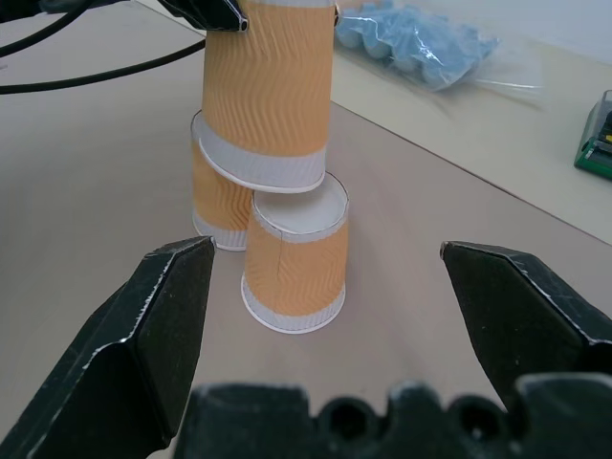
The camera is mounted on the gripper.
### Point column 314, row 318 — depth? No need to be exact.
Depth: 9 in.

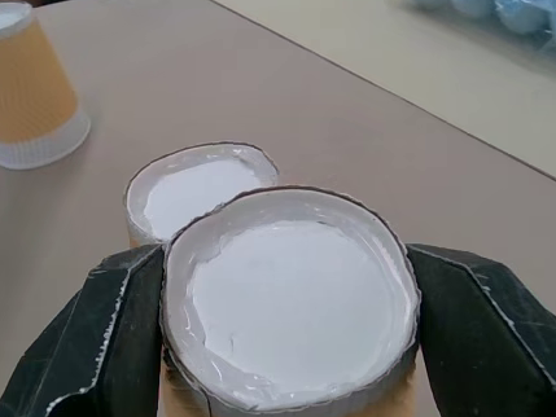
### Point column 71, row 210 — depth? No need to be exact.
Depth: 11 in.

